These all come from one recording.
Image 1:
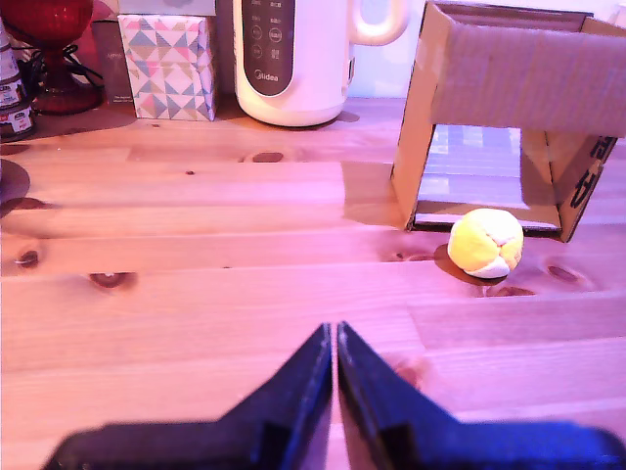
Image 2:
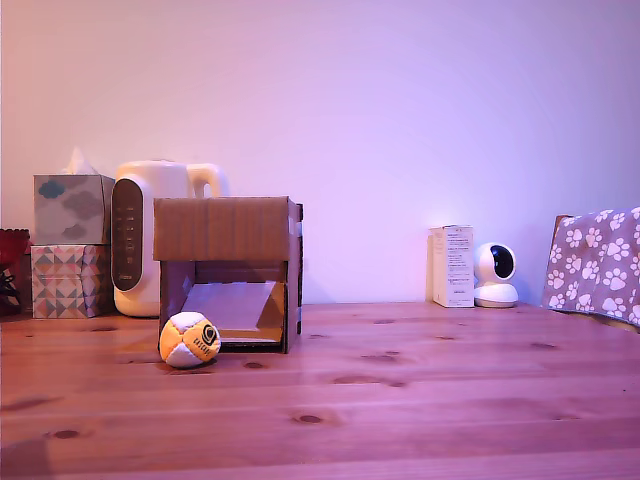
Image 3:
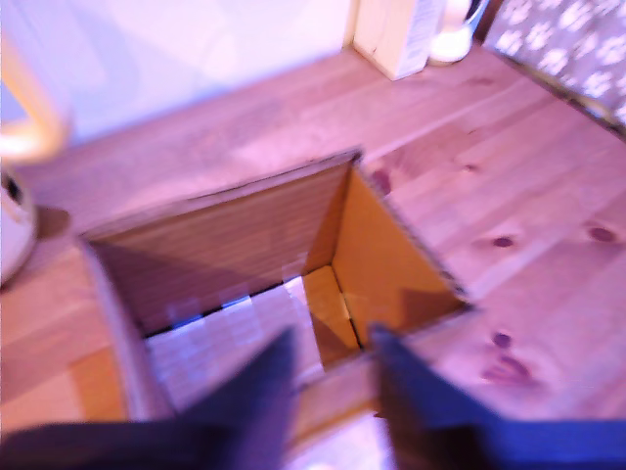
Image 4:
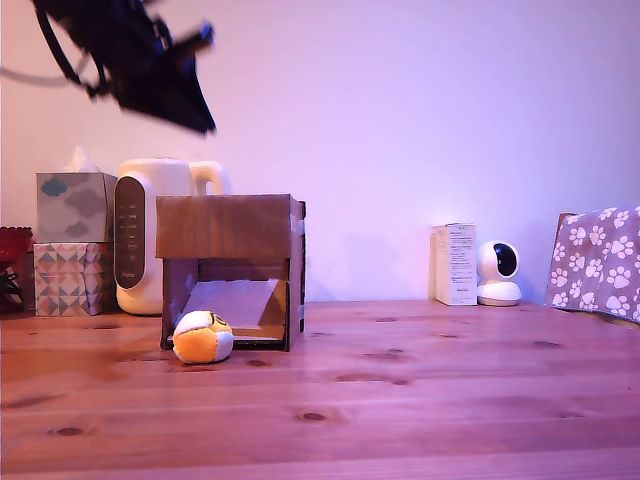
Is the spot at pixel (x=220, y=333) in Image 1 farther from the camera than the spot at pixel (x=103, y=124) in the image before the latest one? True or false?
False.
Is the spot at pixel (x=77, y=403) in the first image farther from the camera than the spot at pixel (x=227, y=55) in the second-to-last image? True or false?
False.
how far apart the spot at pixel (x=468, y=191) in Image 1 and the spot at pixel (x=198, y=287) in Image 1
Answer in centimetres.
25.3
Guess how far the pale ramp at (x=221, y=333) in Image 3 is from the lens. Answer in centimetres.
36.2
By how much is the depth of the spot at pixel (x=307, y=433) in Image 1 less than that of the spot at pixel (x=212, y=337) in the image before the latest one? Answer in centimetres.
28.1
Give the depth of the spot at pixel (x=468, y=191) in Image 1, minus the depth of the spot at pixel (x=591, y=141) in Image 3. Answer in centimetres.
-14.6
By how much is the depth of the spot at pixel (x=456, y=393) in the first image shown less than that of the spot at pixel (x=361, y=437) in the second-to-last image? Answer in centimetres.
7.7
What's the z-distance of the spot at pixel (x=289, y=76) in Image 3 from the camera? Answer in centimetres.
59.1
